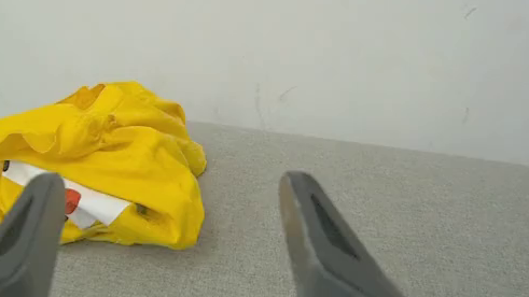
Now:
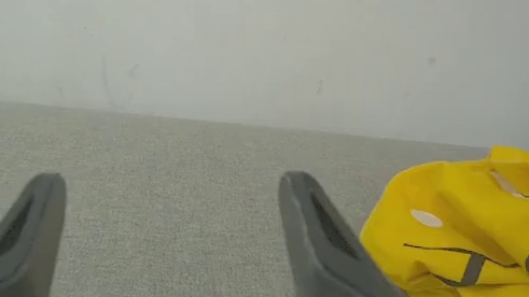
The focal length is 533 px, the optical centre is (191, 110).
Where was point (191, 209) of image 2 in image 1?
[365, 215]
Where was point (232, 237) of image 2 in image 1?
[406, 240]
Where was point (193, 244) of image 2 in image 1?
[372, 244]
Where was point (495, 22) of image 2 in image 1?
out of view
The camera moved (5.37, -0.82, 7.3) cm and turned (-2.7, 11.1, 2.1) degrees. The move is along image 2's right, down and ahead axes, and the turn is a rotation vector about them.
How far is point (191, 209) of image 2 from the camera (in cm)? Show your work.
In image 1: (365, 215)
Lens distortion: small
Without the rotation = (365, 215) rotated by (2.7, -11.1, -2.1) degrees = (258, 181)
Shift in x = 258 - 191 = 67 px
Pixels from centre = 258 - 191 = 67 px
Depth = (focal length · move right - pixels from centre · move ahead) / shift = (533 · 5.37 - 67 · 7.3) / 67 = (2862.21 - 489.1) / 67 = 2373.11 / 67 = 35.4 cm
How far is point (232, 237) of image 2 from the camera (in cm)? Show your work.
In image 1: (406, 240)
Lens distortion: small
Without the rotation = (406, 240) rotated by (2.7, -11.1, -2.1) degrees = (296, 202)
Shift in x = 296 - 232 = 64 px
Pixels from centre = 296 - 191 = 105 px
Depth = (focal length · move right - pixels from centre · move ahead) / shift = (533 · 5.37 - 105 · 7.3) / 64 = (2862.21 - 766.5) / 64 = 2095.71 / 64 = 32.7 cm
